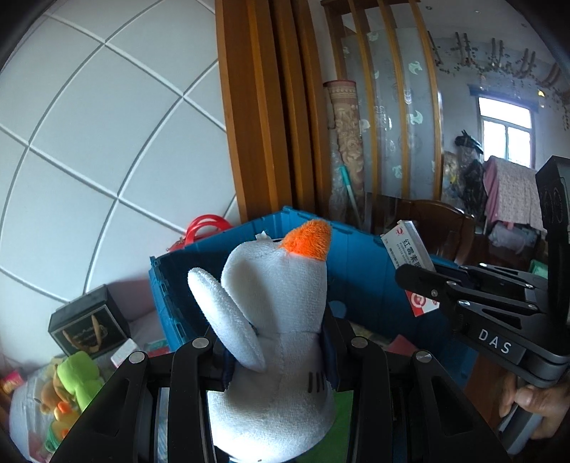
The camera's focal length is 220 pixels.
Between pixel (260, 118) and pixel (334, 375), the object deeper in the scene is pixel (260, 118).
Out of pixel (244, 429) and pixel (331, 200), the one further from the camera is pixel (331, 200).
The estimated distance from pixel (458, 203) to pixel (229, 411) is 369.3 centimeters.
Measured point to point, pixel (331, 200) and pixel (244, 429) are 110.7 centimeters apart.
